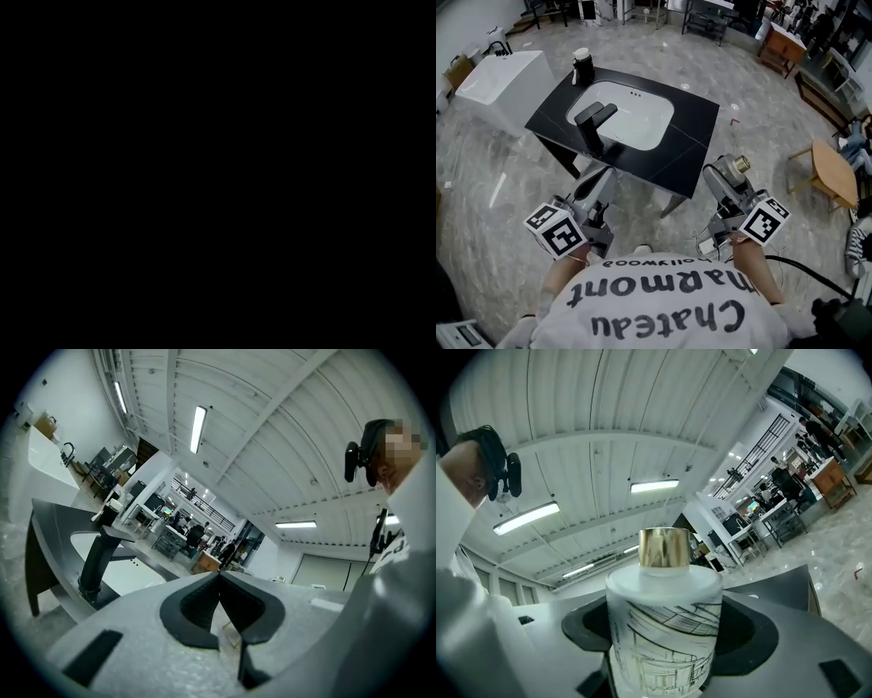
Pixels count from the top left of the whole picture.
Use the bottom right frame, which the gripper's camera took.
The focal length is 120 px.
Using depth, how far is point (x=661, y=467) from point (x=699, y=555)?
A. 2.3 m
B. 4.7 m
C. 3.2 m
D. 1.6 m
-> C
Work out whether point (x=642, y=449) or point (x=724, y=533) is the more distant one.
A. point (x=642, y=449)
B. point (x=724, y=533)
-> B
What depth would a depth sensor at the camera report for point (x=577, y=514)?
A. 2.3 m
B. 6.6 m
C. 3.9 m
-> A
Report the depth value at point (x=567, y=568).
A. 12.4 m
B. 3.3 m
C. 8.0 m
D. 5.2 m
-> B
How far does point (x=699, y=555) lie from the point of view of this shot?
A. 2.2 m
B. 4.0 m
-> B
Please tell me the depth of point (x=634, y=555) as seen from the camera.
A. 9.4 m
B. 1.7 m
C. 5.3 m
D. 3.0 m
-> C
distance from camera to point (x=661, y=467)?
A. 5.0 m
B. 2.5 m
-> B
How much is the distance from point (x=724, y=533) to point (x=567, y=568)?
A. 5.2 m
B. 9.5 m
-> A
